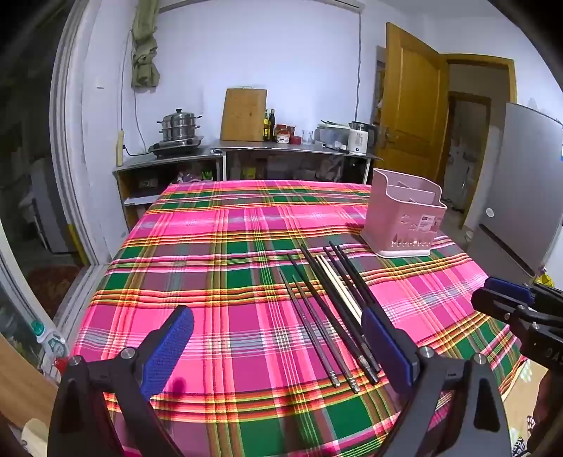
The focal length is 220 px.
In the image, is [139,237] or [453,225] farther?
[453,225]

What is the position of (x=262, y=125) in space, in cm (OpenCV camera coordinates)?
(-12.6, -91.9, 146.7)

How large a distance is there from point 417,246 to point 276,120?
157.2 cm

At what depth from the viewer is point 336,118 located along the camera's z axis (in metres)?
1.596

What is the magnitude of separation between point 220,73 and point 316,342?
183.2 cm

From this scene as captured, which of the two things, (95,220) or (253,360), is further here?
(95,220)

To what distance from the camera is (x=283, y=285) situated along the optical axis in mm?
294

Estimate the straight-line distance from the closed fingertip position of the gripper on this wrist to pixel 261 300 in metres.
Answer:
0.144

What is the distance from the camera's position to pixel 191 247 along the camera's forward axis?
0.350 m

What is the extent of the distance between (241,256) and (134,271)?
17.8cm

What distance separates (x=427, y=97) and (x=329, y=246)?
1.951 metres

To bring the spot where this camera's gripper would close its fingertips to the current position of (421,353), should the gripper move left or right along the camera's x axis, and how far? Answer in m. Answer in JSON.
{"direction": "right", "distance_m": 0.054}

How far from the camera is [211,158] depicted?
3.854 ft

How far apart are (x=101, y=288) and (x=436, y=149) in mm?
2420

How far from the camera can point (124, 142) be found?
1071 millimetres

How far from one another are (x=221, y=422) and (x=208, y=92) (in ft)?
6.065

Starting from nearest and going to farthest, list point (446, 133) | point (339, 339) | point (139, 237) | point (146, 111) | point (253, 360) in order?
point (253, 360) → point (339, 339) → point (139, 237) → point (146, 111) → point (446, 133)

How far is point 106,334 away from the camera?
0.185 metres

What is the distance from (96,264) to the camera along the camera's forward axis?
1.023m

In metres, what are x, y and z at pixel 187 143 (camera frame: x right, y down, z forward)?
(-0.559, -0.626, 1.131)

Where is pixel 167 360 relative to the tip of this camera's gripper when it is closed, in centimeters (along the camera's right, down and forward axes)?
(-4.6, 1.3, -5.9)

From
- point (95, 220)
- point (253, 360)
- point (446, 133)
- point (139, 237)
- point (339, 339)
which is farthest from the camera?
point (446, 133)

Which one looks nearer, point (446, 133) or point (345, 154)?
point (345, 154)

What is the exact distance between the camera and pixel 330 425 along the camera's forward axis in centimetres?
14.0

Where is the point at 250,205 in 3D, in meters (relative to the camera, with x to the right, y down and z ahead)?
(-0.069, -0.098, 0.513)

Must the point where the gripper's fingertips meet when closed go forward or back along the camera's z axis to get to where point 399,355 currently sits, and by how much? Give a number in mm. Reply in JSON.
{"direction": "back", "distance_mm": 66}

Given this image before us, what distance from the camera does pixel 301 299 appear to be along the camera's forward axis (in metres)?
0.275
